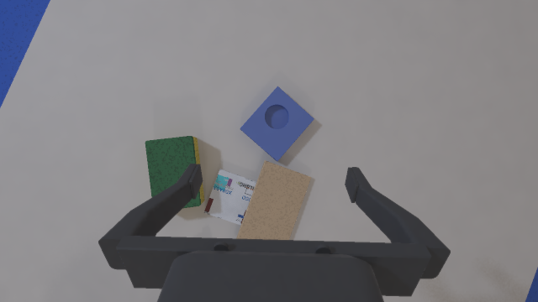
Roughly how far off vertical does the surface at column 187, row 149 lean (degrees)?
90
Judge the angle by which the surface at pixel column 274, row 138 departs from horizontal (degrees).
0
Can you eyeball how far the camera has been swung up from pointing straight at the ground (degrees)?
5
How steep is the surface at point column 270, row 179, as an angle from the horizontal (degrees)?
8
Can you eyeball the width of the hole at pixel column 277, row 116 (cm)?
3.8
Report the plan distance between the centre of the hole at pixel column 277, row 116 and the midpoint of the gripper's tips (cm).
7.3
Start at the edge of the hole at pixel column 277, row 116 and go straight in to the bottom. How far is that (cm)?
1.0
